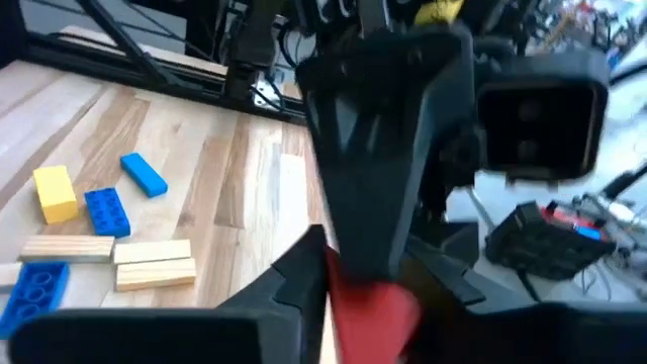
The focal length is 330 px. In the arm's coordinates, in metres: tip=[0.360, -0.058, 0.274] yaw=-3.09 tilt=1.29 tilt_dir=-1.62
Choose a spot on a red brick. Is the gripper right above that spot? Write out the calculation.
Red brick: pixel (376, 310)
Going straight down, the gripper lands at: (359, 239)
Offset right in the picture ≈ 0.000 m
Offset up in the picture ≈ -0.029 m
Picture right, in the arm's axes = (cos(yaw), sin(yaw)) = (cos(-3.09), sin(-3.09)) = (-0.999, -0.052)
Picture up, in the arm's axes = (-sin(yaw), cos(yaw)) = (0.052, -0.999)
Move = offset right × picture right + offset up × picture up = 0.000 × (-0.999, -0.052) + (-0.029) × (0.052, -0.999) = (-0.002, 0.029) m
Goal = tip + move = (0.360, -0.058) + (-0.002, 0.029) = (0.358, -0.029) m
Length of the move = √((-0.002)² + 0.029²) = 0.029 m
Lined up (within 0.02 m)? 0.029 ≥ 0.02, so no
